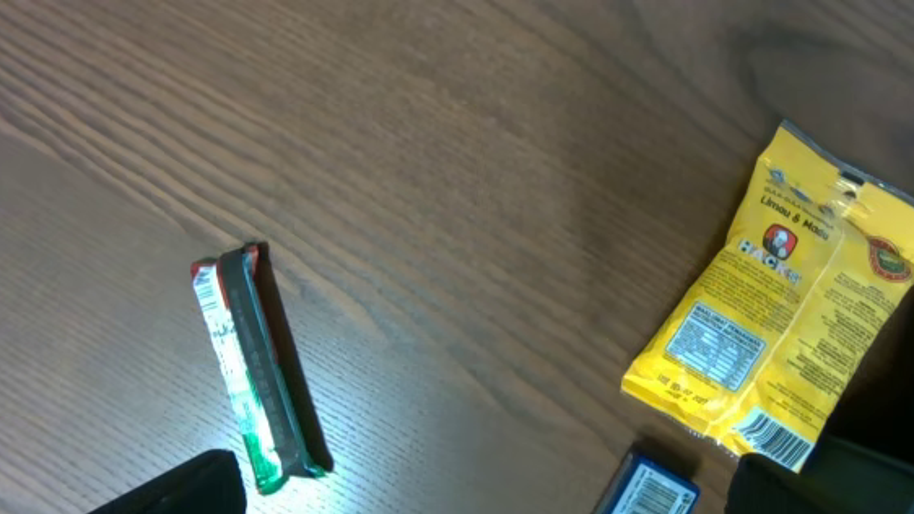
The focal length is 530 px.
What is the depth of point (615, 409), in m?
0.304
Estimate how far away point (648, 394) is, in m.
0.289
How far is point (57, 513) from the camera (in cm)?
30.4
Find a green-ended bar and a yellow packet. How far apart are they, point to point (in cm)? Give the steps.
Green-ended bar: pixel (262, 366), depth ≈ 28.6 cm
Yellow packet: pixel (786, 301), depth ≈ 27.5 cm
Offset in the image plane ≈ 28.1 cm
Depth offset = 28.6 − 27.5 = 1.1 cm
Straight-line distance = √(offset in the image plane² + depth offset²) = √(28.1² + 1.1²) = 28.1 cm
